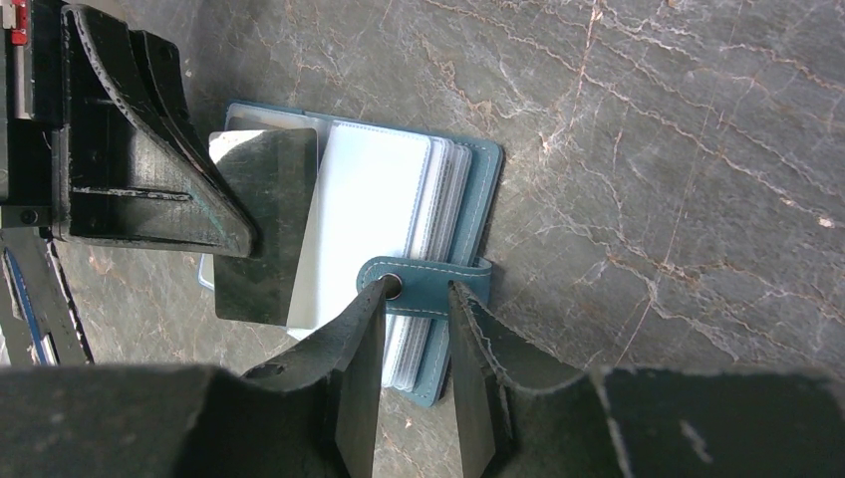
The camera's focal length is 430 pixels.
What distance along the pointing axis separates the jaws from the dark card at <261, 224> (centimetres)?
4.4 centimetres.
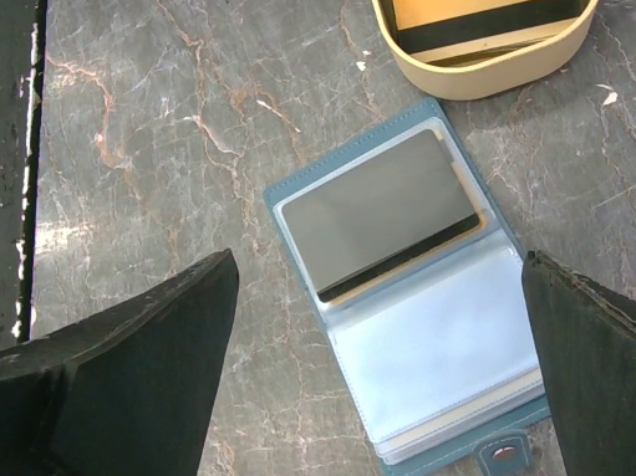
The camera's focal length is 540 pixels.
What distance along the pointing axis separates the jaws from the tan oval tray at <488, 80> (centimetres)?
12.4 centimetres.
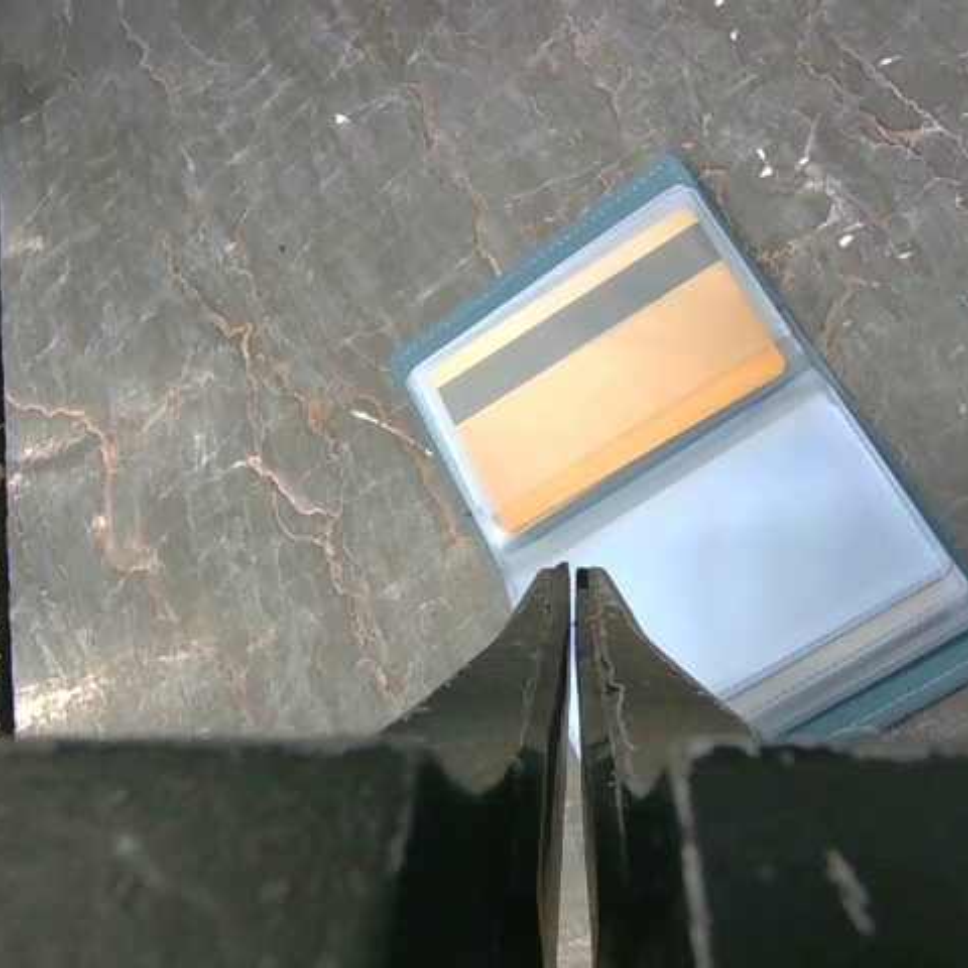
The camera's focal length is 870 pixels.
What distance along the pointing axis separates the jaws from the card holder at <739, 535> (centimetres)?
4.1 centimetres.
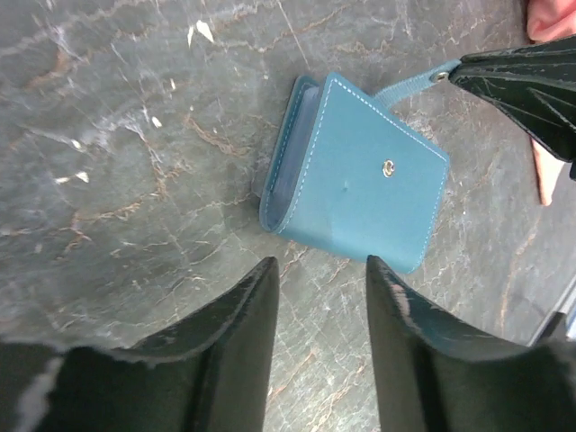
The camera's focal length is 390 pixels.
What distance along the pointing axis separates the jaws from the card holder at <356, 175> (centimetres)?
4.9 centimetres.
